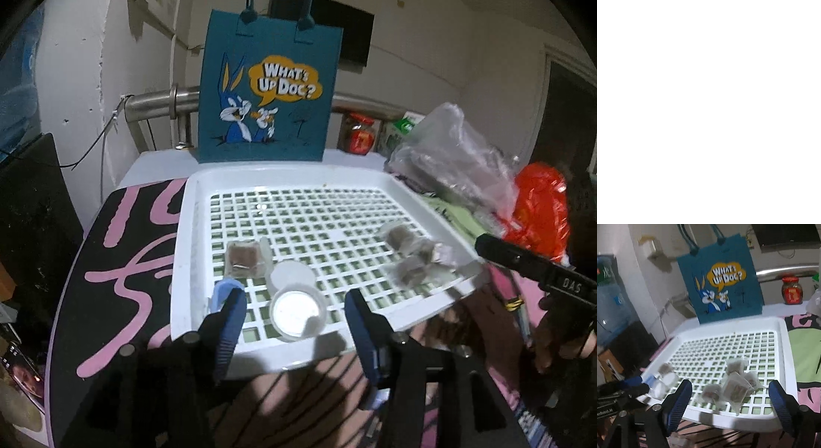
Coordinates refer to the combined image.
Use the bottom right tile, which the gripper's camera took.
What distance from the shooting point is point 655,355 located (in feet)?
1.437

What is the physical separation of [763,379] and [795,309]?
12.61 inches

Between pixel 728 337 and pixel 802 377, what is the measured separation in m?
0.206

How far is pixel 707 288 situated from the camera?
46.6cm

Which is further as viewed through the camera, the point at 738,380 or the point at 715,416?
the point at 738,380

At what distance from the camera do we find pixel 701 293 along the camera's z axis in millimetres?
480

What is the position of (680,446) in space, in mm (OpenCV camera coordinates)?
(-44, 138, 118)

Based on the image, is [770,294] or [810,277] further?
[770,294]

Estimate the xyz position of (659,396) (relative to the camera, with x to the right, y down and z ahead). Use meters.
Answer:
(-0.101, 0.116, 0.223)

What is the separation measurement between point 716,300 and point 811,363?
15.18 inches

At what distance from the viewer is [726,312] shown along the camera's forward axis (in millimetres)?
474

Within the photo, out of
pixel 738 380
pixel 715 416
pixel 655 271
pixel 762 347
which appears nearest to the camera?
pixel 715 416

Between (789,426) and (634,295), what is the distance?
0.710 metres

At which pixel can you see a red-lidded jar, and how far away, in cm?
(791, 290), 36.3 cm

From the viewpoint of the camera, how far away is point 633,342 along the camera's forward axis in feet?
1.670

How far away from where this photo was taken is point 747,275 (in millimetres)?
378

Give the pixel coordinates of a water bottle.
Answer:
[600, 296]

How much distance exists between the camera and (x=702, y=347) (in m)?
0.330

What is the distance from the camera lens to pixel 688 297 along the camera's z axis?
0.585 meters
